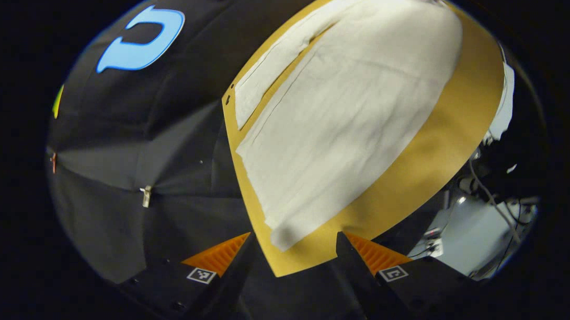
Camera-to-trousers located at (342, 121) range? Answer in millimeters. Number only. 196
Is the distance from the camera to the spot at pixel (433, 110) smaller than the distance from the camera to the spot at pixel (181, 64)? (yes/no) yes
Which has the larger distance to the camera, the spot at pixel (355, 214) or the spot at pixel (246, 55)? spot at pixel (246, 55)
How much is the distance from the trousers located at (342, 121) to the spot at pixel (181, 64)? Answer in millimeters. Number only. 598
Work out how far the spot at pixel (184, 239) is from the camera's viewpoint. Answer in millimeters. Number only. 498
From where the camera stands, is the spot at pixel (298, 153) or the spot at pixel (160, 215) closer? spot at pixel (298, 153)
